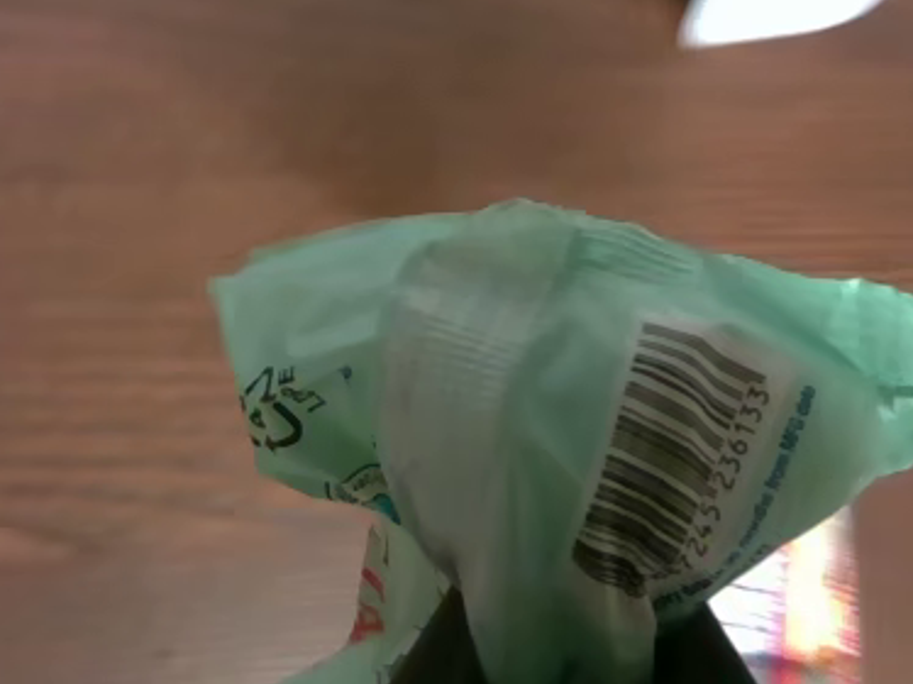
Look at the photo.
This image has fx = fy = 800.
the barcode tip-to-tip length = 3 cm.
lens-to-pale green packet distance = 8 cm.
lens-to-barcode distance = 8 cm.
